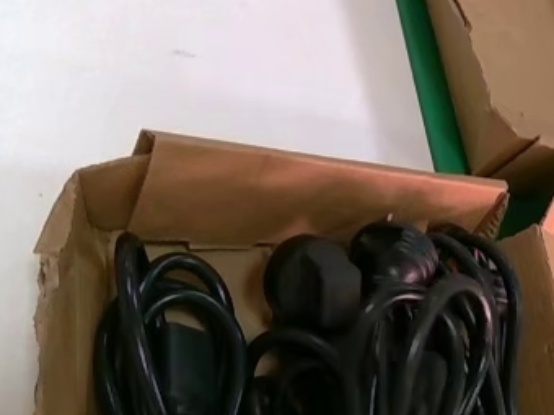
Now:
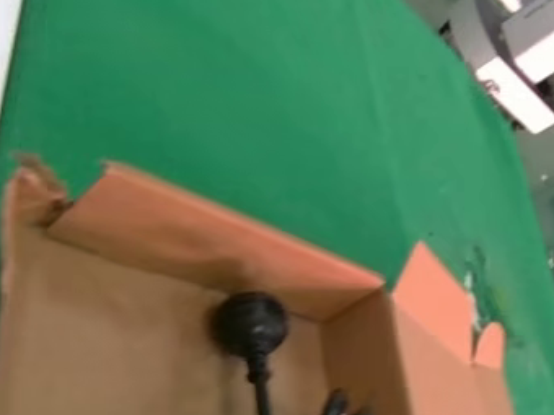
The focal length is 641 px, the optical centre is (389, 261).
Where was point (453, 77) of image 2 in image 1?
out of view
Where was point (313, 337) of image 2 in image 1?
out of view
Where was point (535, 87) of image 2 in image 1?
out of view
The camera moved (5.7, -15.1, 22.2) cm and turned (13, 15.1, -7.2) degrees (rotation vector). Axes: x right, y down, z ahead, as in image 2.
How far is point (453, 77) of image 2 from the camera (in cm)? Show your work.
Match in image 1: out of view, so can't triangulate
Estimated depth ~ 80.1 cm
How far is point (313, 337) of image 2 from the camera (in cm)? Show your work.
Match in image 1: out of view, so can't triangulate
Estimated depth ~ 37.3 cm
